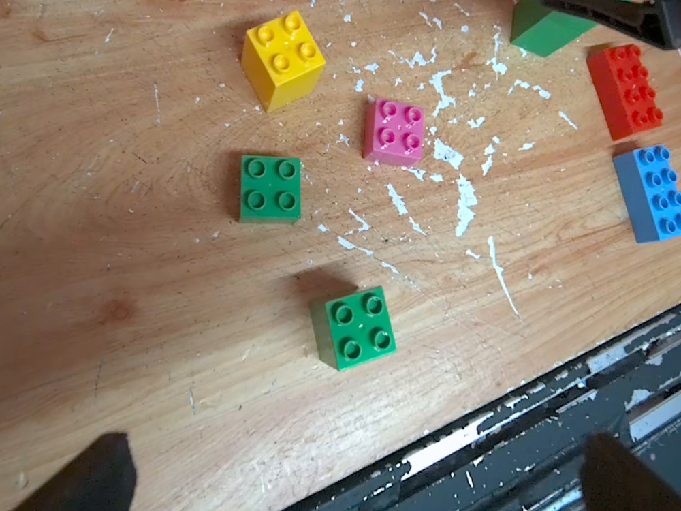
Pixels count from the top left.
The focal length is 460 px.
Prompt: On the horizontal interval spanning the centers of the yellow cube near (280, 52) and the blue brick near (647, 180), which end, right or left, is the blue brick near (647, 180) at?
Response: Right

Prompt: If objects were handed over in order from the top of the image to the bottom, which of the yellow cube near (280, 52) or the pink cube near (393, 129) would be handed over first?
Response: The yellow cube

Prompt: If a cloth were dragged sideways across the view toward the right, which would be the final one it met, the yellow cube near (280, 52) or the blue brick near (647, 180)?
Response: The blue brick

